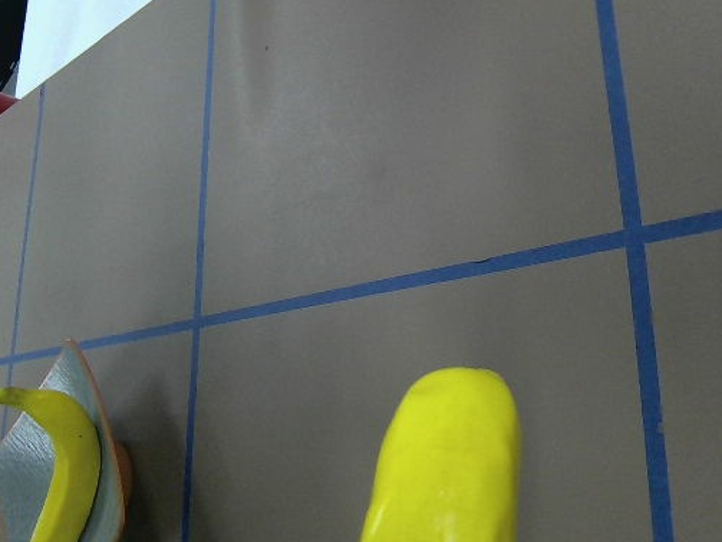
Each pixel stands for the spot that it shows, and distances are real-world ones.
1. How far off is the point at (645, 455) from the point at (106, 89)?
They're about 74.0 centimeters apart.
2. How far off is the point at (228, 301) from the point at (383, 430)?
They're about 20.9 centimeters apart.
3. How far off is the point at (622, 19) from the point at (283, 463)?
They're about 38.4 centimeters apart.
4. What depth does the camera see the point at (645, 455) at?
Estimated at 33.7 centimeters.
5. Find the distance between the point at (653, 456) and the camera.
Around 33.5 centimeters.
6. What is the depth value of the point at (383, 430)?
Roughly 45.1 centimeters.
